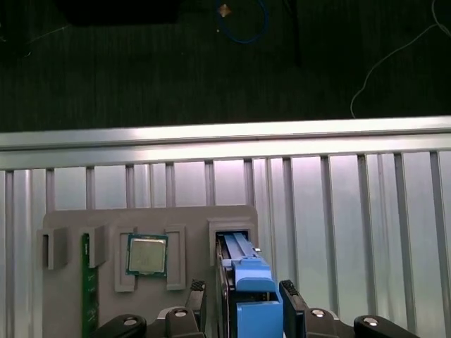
depth at the processor chip: 10.1 inches
the processor chip grasp width: 1.4 inches
